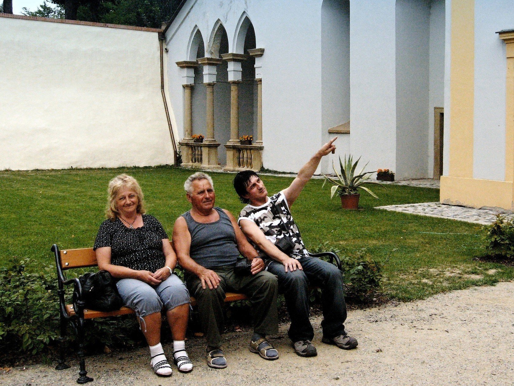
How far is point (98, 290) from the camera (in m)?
4.195
